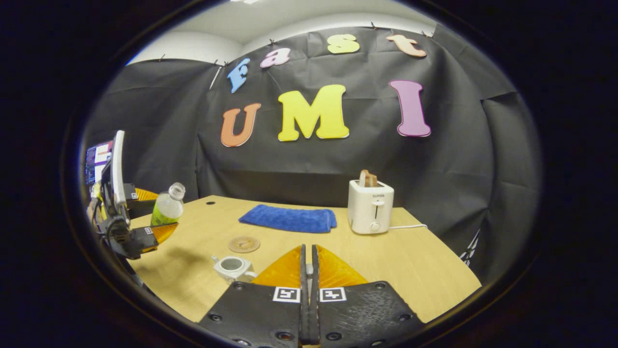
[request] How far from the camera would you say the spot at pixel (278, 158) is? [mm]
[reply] The camera is 829 mm from the spot at pixel (278, 158).
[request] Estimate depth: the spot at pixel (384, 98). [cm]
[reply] Maybe 54.5 cm.
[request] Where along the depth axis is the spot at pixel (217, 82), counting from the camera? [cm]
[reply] Estimated at 94.5 cm.
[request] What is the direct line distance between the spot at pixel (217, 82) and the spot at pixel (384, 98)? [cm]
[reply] Approximately 135.7 cm.
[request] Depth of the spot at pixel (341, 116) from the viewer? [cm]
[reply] I'd estimate 65.2 cm.
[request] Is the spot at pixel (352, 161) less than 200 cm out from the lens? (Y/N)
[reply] Y
